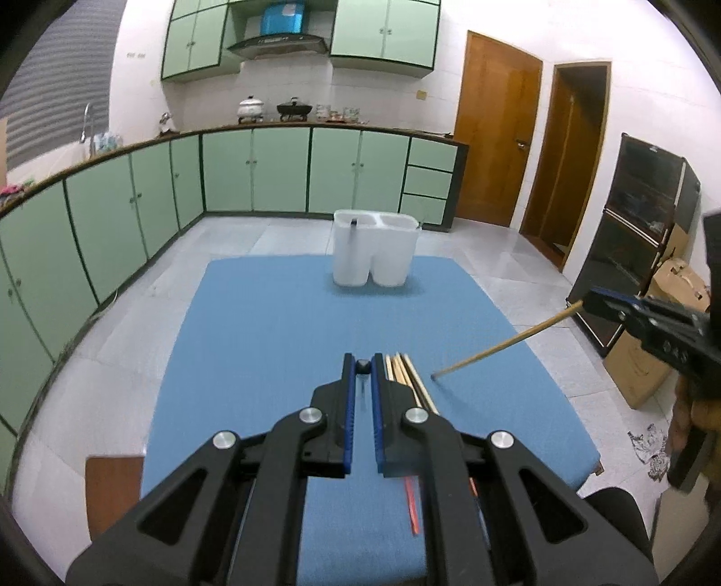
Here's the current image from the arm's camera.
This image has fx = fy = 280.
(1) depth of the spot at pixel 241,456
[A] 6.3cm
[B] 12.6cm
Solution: [A] 6.3cm
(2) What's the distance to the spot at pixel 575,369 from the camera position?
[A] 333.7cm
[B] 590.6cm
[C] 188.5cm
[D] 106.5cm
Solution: [D] 106.5cm
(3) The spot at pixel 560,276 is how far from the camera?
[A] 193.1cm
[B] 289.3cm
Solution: [A] 193.1cm
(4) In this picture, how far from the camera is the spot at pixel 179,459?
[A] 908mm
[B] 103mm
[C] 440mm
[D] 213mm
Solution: [D] 213mm
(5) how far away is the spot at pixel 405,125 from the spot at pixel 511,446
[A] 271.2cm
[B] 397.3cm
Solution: [A] 271.2cm
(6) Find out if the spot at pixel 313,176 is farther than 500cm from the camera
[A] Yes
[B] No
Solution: [B] No
